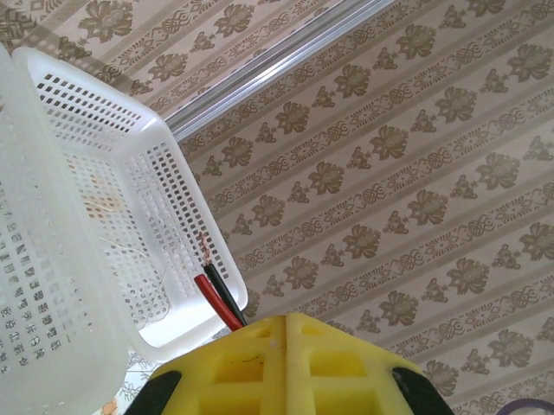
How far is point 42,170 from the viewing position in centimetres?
28.5

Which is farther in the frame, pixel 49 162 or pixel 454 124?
pixel 454 124

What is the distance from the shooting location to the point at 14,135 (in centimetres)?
28.9

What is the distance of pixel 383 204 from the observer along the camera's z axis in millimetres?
637

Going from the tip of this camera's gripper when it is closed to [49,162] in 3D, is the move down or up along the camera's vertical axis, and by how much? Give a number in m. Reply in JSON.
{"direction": "up", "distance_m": 0.075}

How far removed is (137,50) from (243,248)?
40.2 cm

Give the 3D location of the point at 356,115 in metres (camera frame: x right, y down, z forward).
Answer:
(0.147, -0.179, 0.651)

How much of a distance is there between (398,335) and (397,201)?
0.252 m

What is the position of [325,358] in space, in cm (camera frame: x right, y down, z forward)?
(1.0, 3.3, 7.3)

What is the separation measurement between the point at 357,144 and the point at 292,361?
620mm

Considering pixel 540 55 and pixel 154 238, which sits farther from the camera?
pixel 540 55

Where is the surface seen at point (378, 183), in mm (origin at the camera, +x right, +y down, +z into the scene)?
(187, -46, 639)

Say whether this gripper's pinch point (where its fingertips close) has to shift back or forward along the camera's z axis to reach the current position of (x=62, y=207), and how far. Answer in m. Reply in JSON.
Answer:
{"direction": "forward", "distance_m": 0.188}

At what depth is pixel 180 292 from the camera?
0.518 metres

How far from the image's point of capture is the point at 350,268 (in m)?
0.649

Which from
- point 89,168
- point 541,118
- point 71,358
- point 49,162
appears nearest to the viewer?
point 71,358

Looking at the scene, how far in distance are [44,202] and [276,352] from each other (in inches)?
11.45

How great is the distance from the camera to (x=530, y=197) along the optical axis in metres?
0.579

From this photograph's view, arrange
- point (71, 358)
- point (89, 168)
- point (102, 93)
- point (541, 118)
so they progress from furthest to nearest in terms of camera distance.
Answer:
point (541, 118)
point (89, 168)
point (102, 93)
point (71, 358)

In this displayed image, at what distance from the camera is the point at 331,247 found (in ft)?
2.159

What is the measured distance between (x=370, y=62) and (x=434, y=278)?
0.426 meters

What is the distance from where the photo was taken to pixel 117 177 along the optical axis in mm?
544

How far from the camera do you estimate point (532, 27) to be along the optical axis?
0.583m

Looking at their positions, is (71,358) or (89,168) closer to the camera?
(71,358)

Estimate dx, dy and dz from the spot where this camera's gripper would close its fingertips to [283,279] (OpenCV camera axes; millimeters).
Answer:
(5, 110, 585)

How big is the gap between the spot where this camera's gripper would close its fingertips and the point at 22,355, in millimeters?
274

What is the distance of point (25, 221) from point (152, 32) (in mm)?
334
